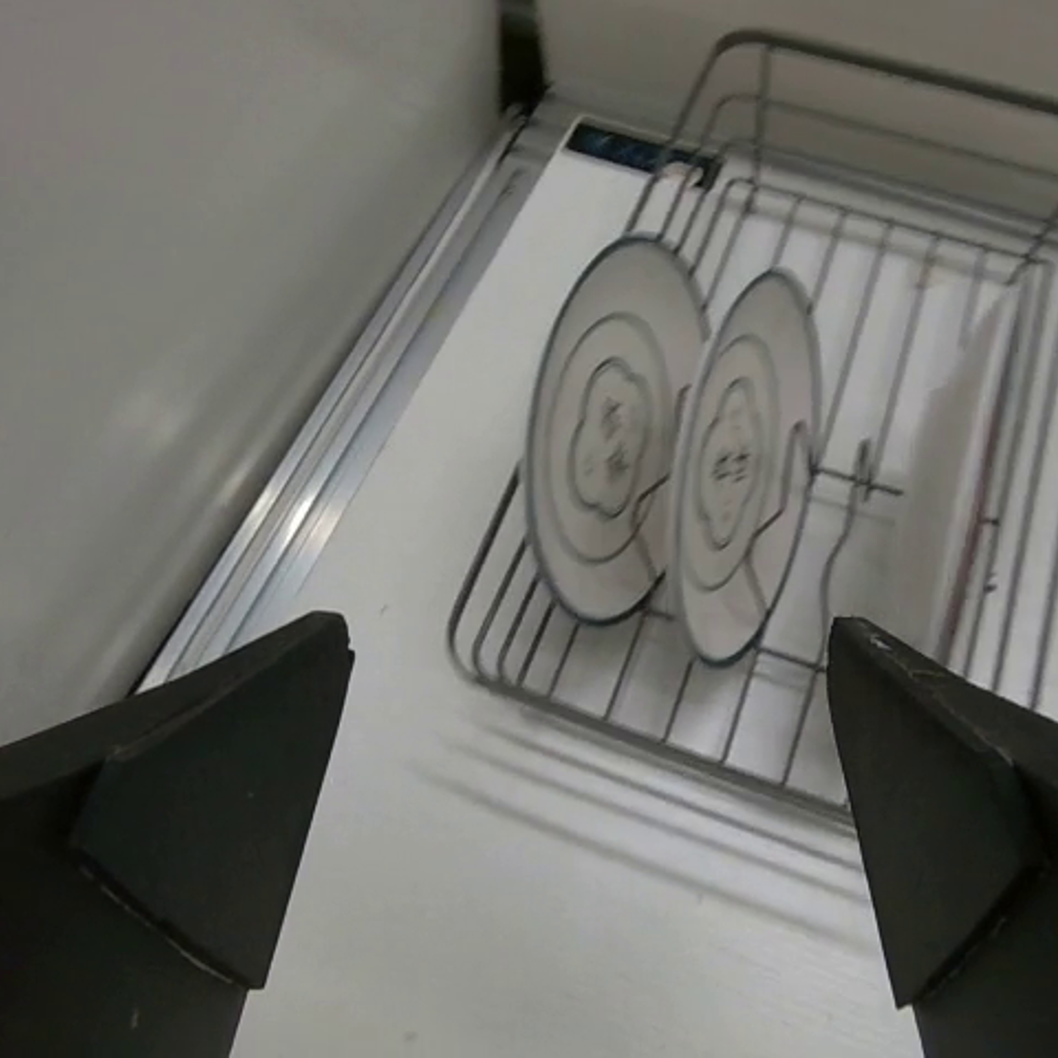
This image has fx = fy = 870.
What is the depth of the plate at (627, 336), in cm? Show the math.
Physical size ~ 16.7 cm
Opposite edges: (575, 615), (642, 237)
Size in the image = sqrt((642 - 575)**2 + (615 - 237)**2) = 384 px
Depth = focal length * physical size / size in the image = 870 * 16.7 / 384 = 37.8 cm
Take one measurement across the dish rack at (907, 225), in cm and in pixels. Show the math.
Physical size ~ 41.4 cm
Opposite edges: (729, 781), (982, 83)
Size in the image = sqrt((982 - 729)**2 + (781 - 83)**2) = 742 px
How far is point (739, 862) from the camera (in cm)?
41.5
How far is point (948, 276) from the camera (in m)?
0.556
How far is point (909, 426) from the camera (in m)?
0.511
